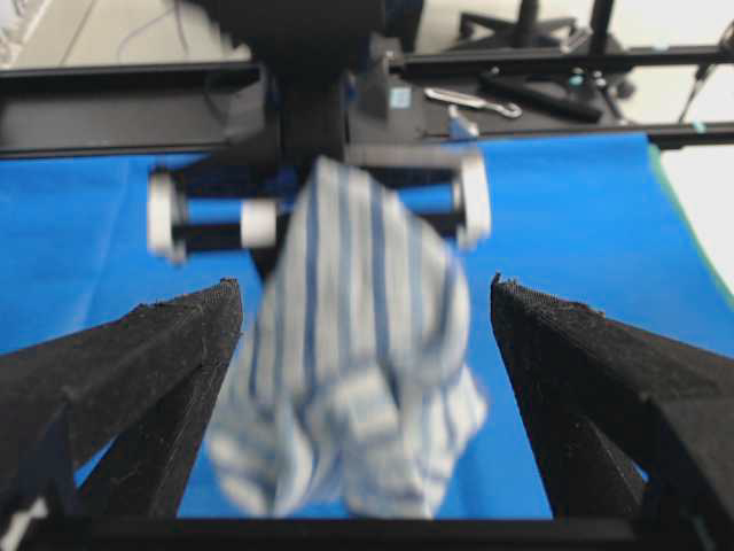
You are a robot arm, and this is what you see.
Query: How far away does pixel (163, 272) sit from the point where this was shot in mm?
Result: 601 mm.
Query: Pixel (627, 90) vs pixel (702, 320): how much deeper into the scene is the first in mm?
Result: 282 mm.
Query: What's the length of the vector from pixel (493, 68) to pixel (99, 312) in mm?
Result: 545 mm.
Query: Looking at this photo, what's the depth of pixel (422, 101) in mm?
Result: 812 mm.
Query: Is pixel (493, 68) farther from the camera than pixel (99, 312), or is it the other way around?
Result: Pixel (493, 68).
Query: For this image, determine the depth of pixel (514, 235). Give it in mm.
Result: 629 mm.
Query: Estimate the real-world distance between pixel (163, 272) and pixel (514, 235). Give it in mm.
Result: 298 mm.
